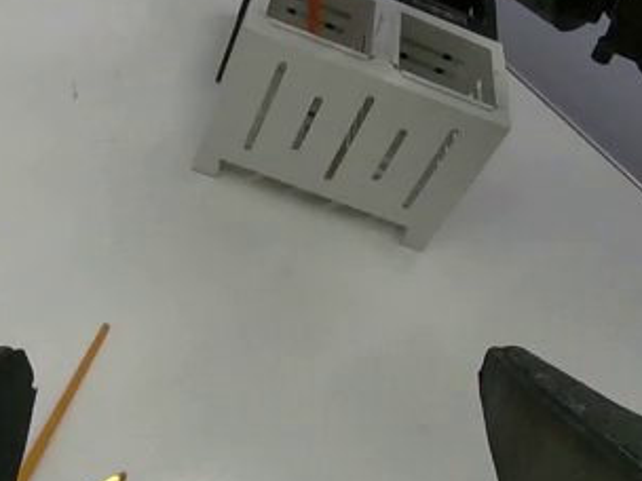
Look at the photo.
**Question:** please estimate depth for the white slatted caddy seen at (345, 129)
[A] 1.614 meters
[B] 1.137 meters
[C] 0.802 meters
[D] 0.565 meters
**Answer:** [D]

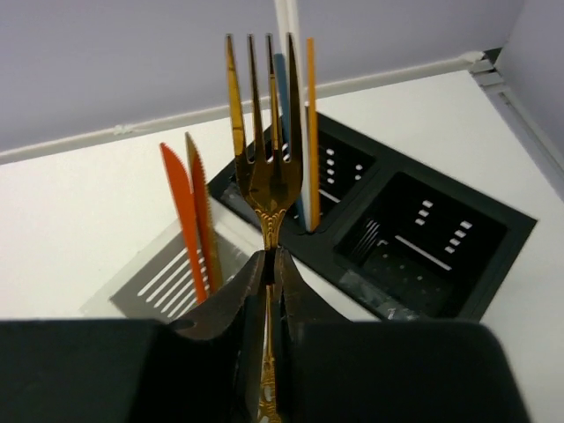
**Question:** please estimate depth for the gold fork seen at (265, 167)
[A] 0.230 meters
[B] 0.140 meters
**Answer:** [B]

